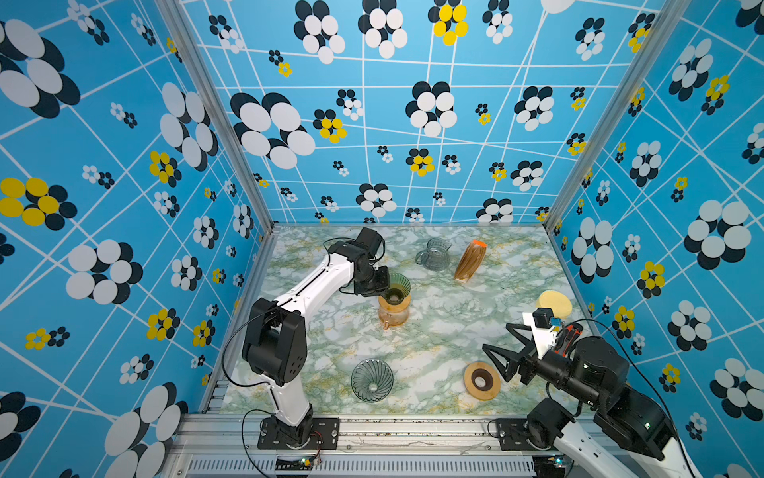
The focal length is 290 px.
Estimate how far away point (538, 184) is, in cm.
112.0
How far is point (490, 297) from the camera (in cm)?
100.9
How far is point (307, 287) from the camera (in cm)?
53.5
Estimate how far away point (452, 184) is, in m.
1.121
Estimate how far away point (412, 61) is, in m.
0.812
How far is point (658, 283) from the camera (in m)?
0.765
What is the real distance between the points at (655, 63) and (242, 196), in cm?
130.5
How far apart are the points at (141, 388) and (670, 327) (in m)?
1.263
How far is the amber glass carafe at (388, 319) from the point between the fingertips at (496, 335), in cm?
39.2
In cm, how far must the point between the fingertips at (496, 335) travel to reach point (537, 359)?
10.3
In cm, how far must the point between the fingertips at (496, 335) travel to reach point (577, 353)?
18.8
